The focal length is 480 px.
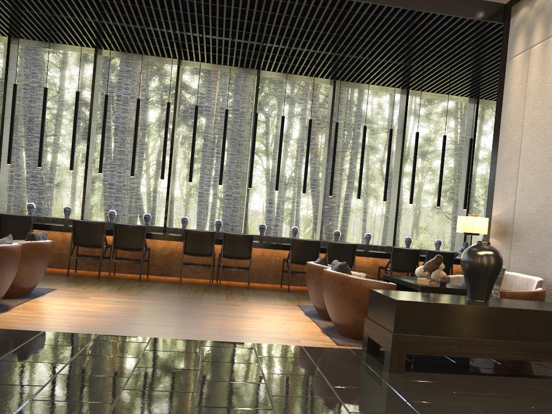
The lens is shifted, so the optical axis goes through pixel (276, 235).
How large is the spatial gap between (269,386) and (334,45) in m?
6.22

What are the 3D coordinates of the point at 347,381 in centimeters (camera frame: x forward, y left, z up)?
(307, -46, -94)

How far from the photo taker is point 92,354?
3.16 metres

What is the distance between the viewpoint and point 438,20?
6.47 metres

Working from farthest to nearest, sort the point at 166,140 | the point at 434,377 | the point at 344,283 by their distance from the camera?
1. the point at 166,140
2. the point at 344,283
3. the point at 434,377

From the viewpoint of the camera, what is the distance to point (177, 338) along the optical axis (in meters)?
3.84

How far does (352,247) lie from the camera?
741 cm

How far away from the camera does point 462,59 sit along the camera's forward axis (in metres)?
7.69

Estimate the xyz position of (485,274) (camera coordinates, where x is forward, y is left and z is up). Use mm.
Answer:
(3649, -1606, -297)

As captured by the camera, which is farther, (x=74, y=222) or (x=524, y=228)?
(x=74, y=222)

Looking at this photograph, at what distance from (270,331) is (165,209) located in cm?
517

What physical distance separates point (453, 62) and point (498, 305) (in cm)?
569

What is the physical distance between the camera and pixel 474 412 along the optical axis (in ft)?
8.92

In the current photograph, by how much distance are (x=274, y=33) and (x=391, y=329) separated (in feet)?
18.9

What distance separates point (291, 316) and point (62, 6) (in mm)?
6233

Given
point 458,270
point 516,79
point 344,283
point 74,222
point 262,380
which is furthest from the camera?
point 458,270

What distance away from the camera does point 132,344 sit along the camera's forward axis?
3517mm

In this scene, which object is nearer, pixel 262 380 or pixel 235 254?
pixel 262 380

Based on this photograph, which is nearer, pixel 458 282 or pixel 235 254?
pixel 458 282

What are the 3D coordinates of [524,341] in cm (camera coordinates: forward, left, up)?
(351, -183, -78)

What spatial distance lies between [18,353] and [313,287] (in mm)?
3015

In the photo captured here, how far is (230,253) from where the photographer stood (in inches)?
284

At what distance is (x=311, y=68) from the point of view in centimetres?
879
